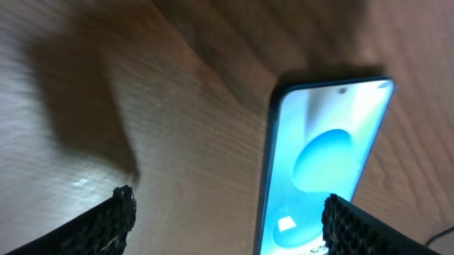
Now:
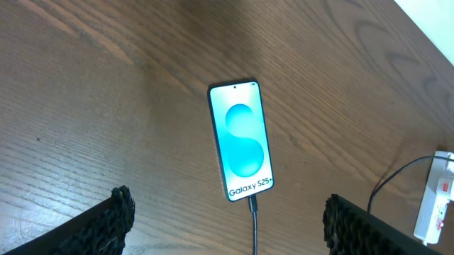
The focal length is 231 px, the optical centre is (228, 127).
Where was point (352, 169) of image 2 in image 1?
[435, 211]
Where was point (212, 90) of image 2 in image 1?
[292, 93]
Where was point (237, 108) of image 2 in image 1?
[330, 139]
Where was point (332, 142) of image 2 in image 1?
[435, 180]
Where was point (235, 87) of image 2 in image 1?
[343, 91]
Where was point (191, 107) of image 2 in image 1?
[225, 128]
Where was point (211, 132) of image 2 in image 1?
[257, 176]
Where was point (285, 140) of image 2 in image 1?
[376, 182]
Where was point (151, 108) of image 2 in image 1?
[116, 131]
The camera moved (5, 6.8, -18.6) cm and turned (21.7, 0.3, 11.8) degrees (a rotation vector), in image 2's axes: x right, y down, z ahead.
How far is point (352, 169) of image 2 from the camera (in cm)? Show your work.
Match in image 1: (435, 211)
Lens distortion: small
Corrected for the turn = (435, 211) rotated by (-21.7, -0.3, -11.8) degrees = (500, 271)
Shift in x = 500 - 352 = 148 px
Pixels from centre = 500 - 228 = 272 px
Depth = (focal length × move right - pixels from centre × move ahead) / shift = (231 × 5 - 272 × (-18.6)) / 148 = (1155 - (-5059.2)) / 148 = 6214.2 / 148 = 42.0 cm
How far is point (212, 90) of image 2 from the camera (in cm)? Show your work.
Match in image 1: (292, 93)
Lens distortion: small
Corrected for the turn = (292, 93) rotated by (-21.7, -0.3, -11.8) degrees = (292, 169)
Shift in x = 292 - 212 = 80 px
Pixels from centre = 292 - 228 = 64 px
Depth = (focal length × move right - pixels from centre × move ahead) / shift = (231 × 5 - 64 × (-18.6)) / 80 = (1155 - (-1190.4)) / 80 = 2345.4 / 80 = 29.3 cm
